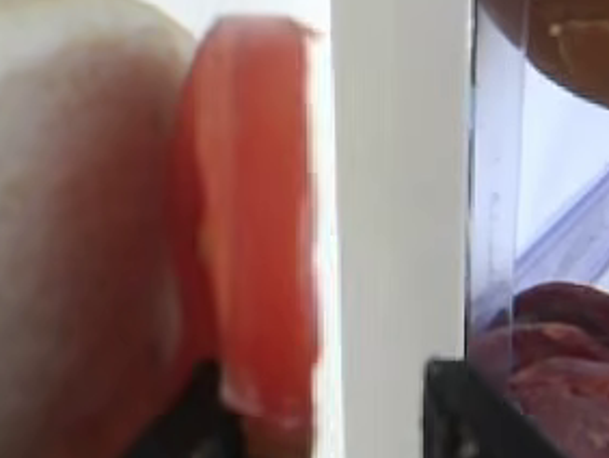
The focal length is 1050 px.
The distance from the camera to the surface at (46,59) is 12.1 cm.
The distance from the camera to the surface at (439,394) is 10.7 cm.
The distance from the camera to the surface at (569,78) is 19.9 cm.
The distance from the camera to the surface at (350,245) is 20.6 cm.
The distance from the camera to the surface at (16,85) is 11.7 cm.
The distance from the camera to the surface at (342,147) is 19.7 cm.
